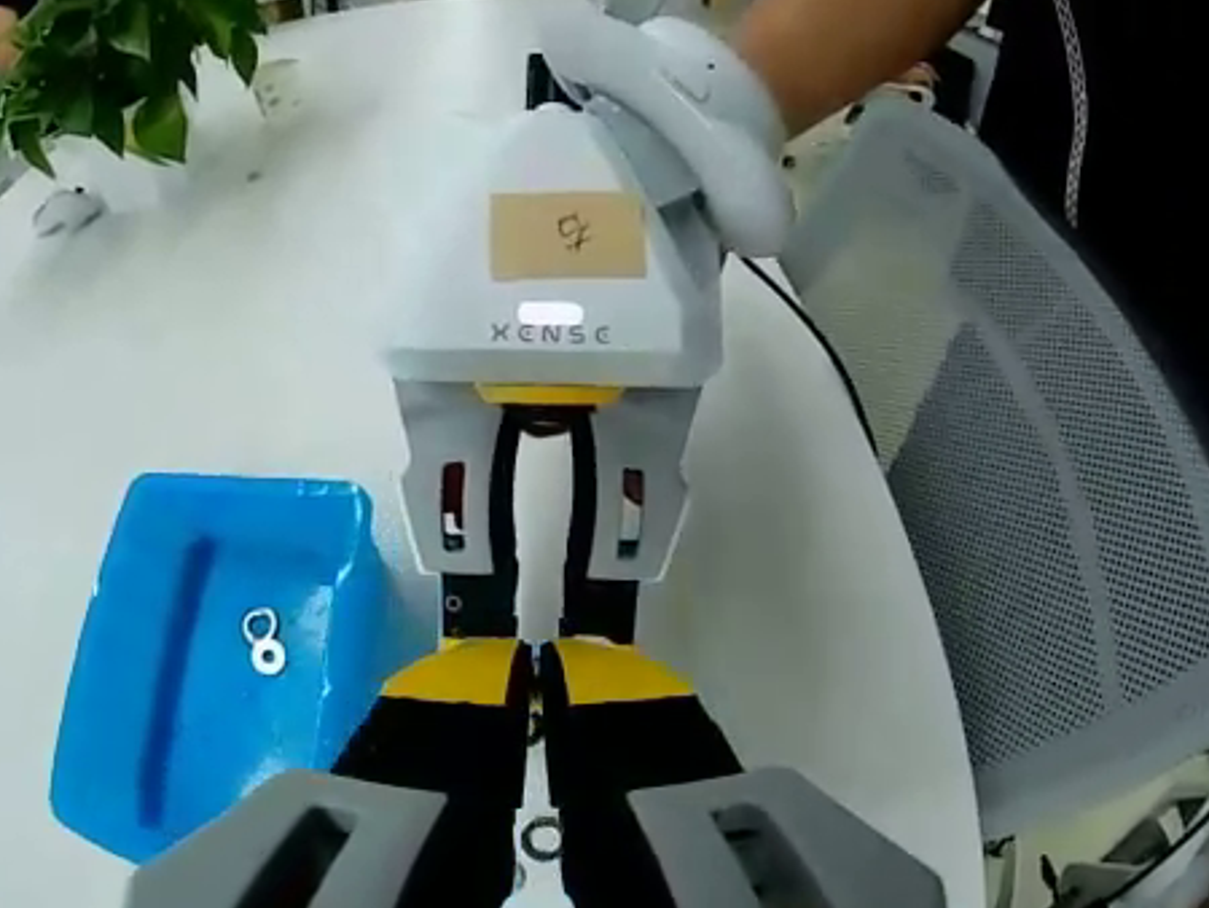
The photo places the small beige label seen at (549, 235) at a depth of 91 millimeters.
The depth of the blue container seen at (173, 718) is 183 millimeters.
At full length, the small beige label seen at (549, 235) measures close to 25 millimeters.
